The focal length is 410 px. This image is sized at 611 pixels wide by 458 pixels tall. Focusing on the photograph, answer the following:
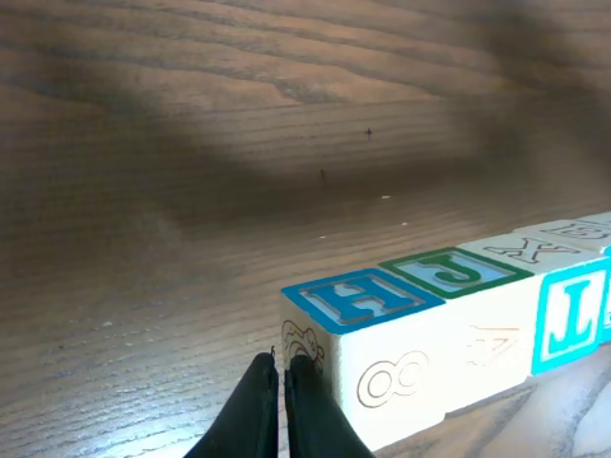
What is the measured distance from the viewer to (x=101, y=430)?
0.148 meters

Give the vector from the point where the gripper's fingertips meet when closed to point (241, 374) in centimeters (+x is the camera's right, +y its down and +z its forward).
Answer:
(-2.2, 2.8, 8.0)

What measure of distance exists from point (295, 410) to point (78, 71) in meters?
0.159

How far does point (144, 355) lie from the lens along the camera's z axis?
0.158m

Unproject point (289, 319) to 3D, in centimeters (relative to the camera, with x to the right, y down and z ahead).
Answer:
(-0.4, 2.2, 10.0)

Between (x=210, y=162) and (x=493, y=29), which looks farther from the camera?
(x=493, y=29)

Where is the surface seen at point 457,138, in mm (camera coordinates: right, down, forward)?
(92, -55, 254)

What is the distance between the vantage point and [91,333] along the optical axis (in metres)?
0.151

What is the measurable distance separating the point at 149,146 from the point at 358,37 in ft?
0.436

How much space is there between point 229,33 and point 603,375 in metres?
0.316

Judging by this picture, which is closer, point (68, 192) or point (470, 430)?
point (68, 192)

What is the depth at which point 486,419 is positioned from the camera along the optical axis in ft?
0.762

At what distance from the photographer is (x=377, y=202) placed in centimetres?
22.0

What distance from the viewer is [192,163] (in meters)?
0.178

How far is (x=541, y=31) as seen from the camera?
0.311 metres

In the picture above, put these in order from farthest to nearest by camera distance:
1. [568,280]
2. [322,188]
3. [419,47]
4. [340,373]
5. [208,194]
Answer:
[419,47], [322,188], [208,194], [568,280], [340,373]

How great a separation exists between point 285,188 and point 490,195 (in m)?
0.139

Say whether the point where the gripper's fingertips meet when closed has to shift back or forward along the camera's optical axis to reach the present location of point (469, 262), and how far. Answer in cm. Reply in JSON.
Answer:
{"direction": "forward", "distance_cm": 2.2}

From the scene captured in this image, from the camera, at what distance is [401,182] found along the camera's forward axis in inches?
9.03

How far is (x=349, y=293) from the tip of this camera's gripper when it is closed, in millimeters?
25

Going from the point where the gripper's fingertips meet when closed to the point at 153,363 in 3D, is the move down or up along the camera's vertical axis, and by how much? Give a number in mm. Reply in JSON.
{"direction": "down", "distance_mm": 19}

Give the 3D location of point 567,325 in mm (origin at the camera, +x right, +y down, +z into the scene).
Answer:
(71, 26, 115)

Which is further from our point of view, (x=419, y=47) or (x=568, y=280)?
(x=419, y=47)

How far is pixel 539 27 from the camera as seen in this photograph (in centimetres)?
30.9

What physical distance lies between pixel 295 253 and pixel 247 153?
5.2 centimetres

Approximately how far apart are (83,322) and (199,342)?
1.77 inches

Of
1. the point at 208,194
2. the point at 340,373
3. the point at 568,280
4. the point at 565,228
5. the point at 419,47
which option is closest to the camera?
the point at 340,373
